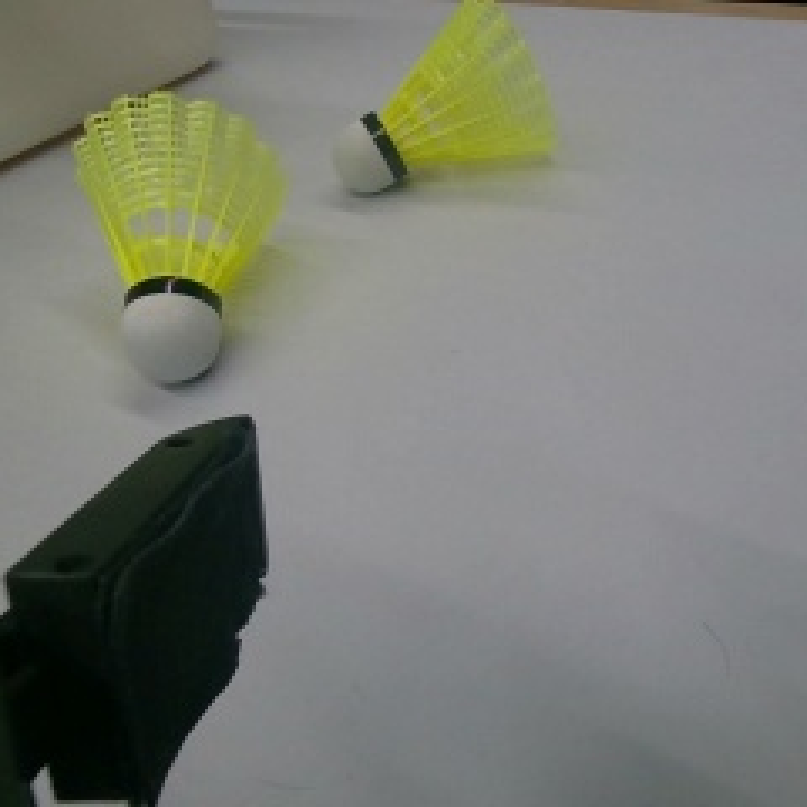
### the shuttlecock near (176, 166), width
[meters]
0.054 meters

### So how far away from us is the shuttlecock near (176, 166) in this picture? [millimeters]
217 millimeters

